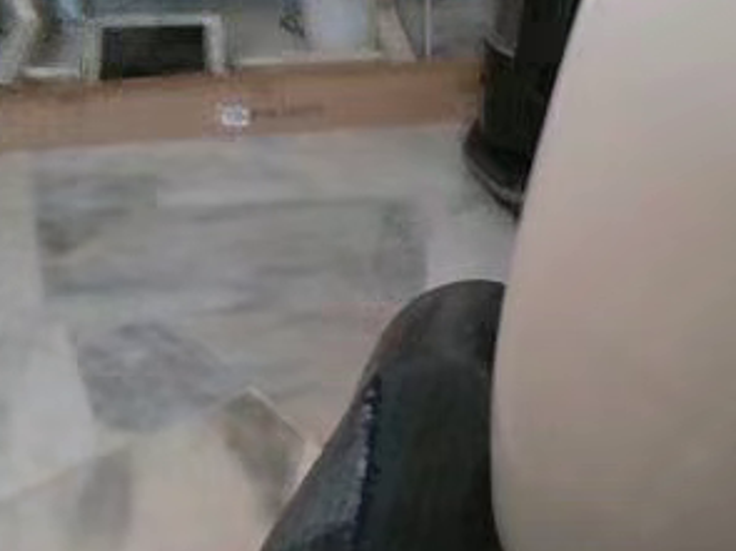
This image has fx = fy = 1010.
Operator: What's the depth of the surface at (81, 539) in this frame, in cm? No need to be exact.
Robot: 107 cm
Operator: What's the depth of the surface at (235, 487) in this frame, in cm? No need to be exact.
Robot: 112 cm
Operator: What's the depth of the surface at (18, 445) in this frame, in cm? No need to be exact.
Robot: 119 cm
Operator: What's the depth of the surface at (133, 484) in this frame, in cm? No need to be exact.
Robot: 113 cm
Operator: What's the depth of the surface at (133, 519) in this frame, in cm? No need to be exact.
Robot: 108 cm
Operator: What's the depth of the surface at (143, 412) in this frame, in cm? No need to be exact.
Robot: 123 cm
